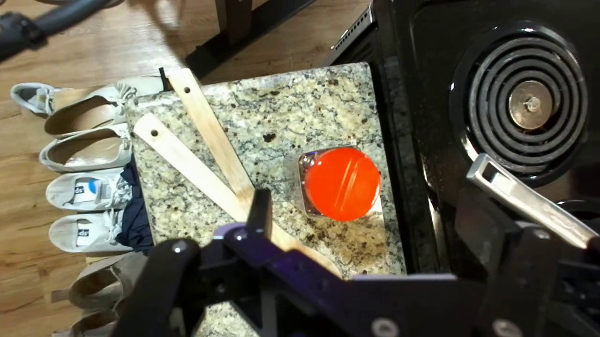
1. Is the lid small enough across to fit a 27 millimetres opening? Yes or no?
No
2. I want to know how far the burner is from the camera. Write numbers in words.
Three hundred seventy-three millimetres
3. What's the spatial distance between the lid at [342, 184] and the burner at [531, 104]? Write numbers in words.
Two hundred sixty-three millimetres
